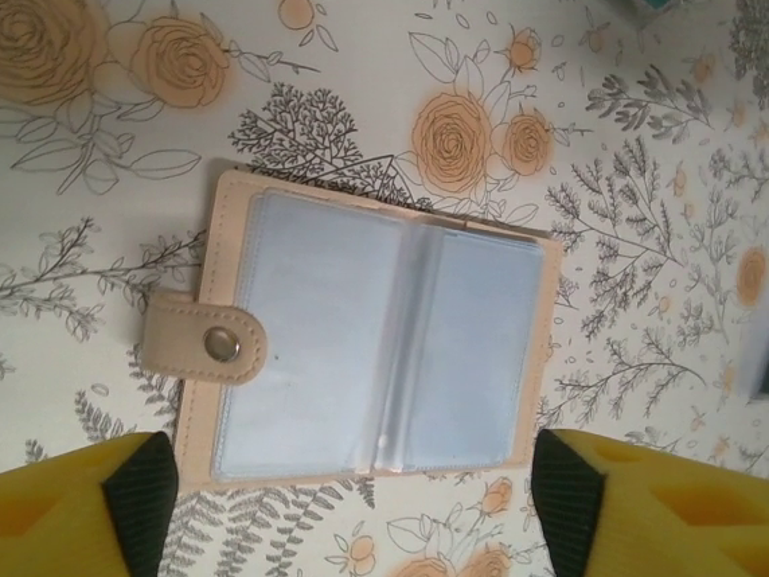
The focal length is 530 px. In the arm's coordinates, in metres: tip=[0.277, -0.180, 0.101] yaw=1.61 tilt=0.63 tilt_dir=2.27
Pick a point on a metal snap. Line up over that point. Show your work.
Metal snap: at (221, 342)
Going straight down, the gripper lands at: (252, 378)
Gap right in the image ≈ -0.007 m
Gap up in the image ≈ 0.010 m
Image right, in the arm's axes = (cos(yaw), sin(yaw)) = (cos(1.61), sin(1.61)) = (-0.039, 0.999)
Image up, in the arm's axes = (-sin(yaw), cos(yaw)) = (-0.999, -0.039)
Move = gap right · image right + gap up · image up = -0.007 · (-0.039, 0.999) + 0.010 · (-0.999, -0.039) = (-0.010, -0.007) m
Target = tip + move = (0.277, -0.180) + (-0.010, -0.007) = (0.267, -0.187) m
Length of the move = √((-0.010)² + (-0.007)²) = 0.012 m
Lined up already (within 0.02 m)? 0.012 < 0.02, so yes
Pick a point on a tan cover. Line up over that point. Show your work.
Tan cover: at (238, 187)
Going straight down, the gripper lands at: (252, 378)
Gap right in the image ≈ 0.006 m, ignoring height (the point only appears left of the landing spot because of the viewpoint)
Gap up in the image ≈ 0.053 m
Image right, in the arm's axes = (cos(yaw), sin(yaw)) = (cos(1.61), sin(1.61)) = (-0.039, 0.999)
Image up, in the arm's axes = (-sin(yaw), cos(yaw)) = (-0.999, -0.039)
Move = gap right · image right + gap up · image up = 0.006 · (-0.039, 0.999) + 0.053 · (-0.999, -0.039) = (-0.053, 0.004) m
Target = tip + move = (0.277, -0.180) + (-0.053, 0.004) = (0.224, -0.176) m
Length of the move = √((-0.053)² + 0.004²) = 0.053 m
Lined up already (within 0.02 m)? 0.053 ≥ 0.02, so no
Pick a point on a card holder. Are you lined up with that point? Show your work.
Card holder: at (390, 323)
Going straight down, the gripper lands at: (252, 378)
Gap right in the image ≈ 0.063 m
Gap up in the image ≈ 0.004 m
Image right, in the arm's axes = (cos(yaw), sin(yaw)) = (cos(1.61), sin(1.61)) = (-0.039, 0.999)
Image up, in the arm's axes = (-sin(yaw), cos(yaw)) = (-0.999, -0.039)
Move = gap right · image right + gap up · image up = 0.063 · (-0.039, 0.999) + 0.004 · (-0.999, -0.039) = (-0.006, 0.063) m
Target = tip + move = (0.277, -0.180) + (-0.006, 0.063) = (0.271, -0.117) m
Length of the move = √((-0.006)² + 0.063²) = 0.063 m
Lined up (within 0.02 m)? 0.063 ≥ 0.02, so no
